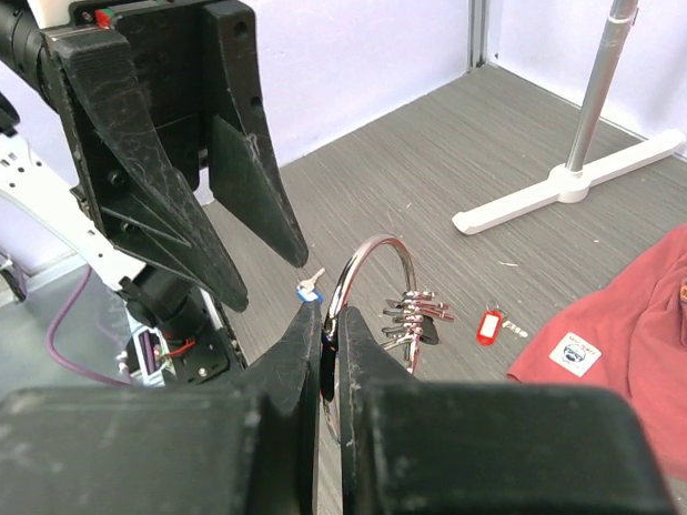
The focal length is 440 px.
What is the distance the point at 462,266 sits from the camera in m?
0.609

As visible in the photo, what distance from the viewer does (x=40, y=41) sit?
0.632ft

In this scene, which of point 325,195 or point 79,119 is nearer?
point 79,119

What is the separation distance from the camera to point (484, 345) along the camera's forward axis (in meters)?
0.531

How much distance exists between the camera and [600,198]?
2.094 feet

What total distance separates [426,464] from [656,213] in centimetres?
71.6

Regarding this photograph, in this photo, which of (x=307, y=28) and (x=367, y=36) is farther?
(x=367, y=36)

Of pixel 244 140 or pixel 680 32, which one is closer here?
pixel 244 140

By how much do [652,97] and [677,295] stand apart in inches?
13.98

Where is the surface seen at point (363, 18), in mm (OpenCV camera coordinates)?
(36, -433, 788)

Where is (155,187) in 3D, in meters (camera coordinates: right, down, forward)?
(-0.075, -0.028, 0.173)

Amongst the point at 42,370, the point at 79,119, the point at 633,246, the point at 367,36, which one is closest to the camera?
the point at 79,119

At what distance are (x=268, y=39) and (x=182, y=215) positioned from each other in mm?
658

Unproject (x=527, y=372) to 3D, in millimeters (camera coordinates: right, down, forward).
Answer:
(208, 130, 491)

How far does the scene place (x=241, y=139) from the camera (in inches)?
7.95

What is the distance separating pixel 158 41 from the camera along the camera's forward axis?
0.174 meters

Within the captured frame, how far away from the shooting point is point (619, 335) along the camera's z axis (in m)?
0.498

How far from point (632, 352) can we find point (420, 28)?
2.274ft

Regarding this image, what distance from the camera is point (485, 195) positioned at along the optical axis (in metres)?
0.685

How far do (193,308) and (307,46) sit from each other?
500 millimetres

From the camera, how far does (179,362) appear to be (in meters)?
0.588

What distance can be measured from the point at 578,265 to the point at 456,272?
0.513 ft

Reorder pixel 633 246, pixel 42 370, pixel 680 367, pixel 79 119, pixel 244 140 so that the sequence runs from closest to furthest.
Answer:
pixel 79 119 < pixel 244 140 < pixel 680 367 < pixel 633 246 < pixel 42 370
